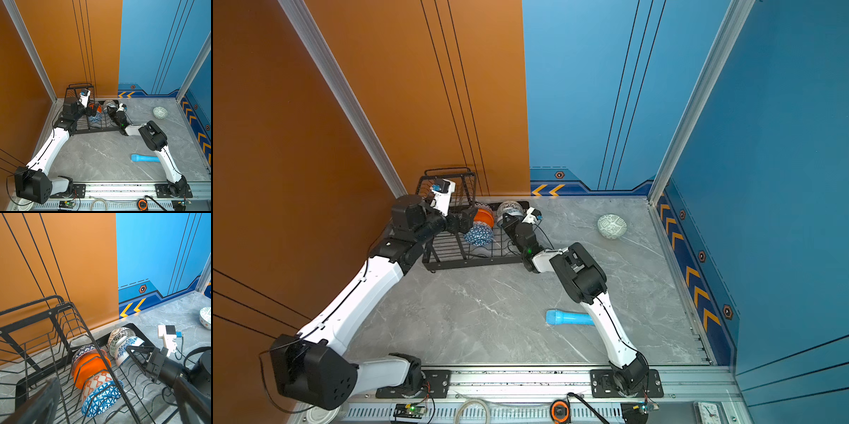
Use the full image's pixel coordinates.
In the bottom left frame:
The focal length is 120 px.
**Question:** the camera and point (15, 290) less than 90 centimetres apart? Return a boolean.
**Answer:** True

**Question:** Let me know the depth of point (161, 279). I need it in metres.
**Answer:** ~0.57 metres

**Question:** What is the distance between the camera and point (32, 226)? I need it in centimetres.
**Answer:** ~31 centimetres

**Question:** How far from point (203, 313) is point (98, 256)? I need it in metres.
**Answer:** ~0.52 metres

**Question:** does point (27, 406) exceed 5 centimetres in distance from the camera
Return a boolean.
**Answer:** True

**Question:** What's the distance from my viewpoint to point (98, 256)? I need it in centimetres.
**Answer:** ~40 centimetres

